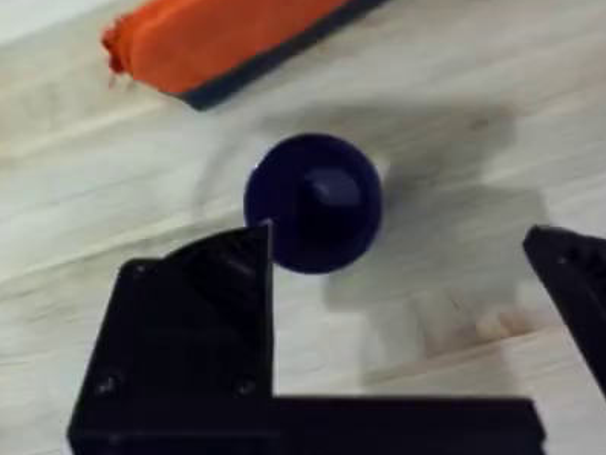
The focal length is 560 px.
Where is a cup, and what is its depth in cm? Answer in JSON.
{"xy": [314, 201], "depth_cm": 34.7}
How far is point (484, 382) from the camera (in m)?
0.384
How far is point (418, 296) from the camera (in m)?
0.392
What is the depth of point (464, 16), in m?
0.391
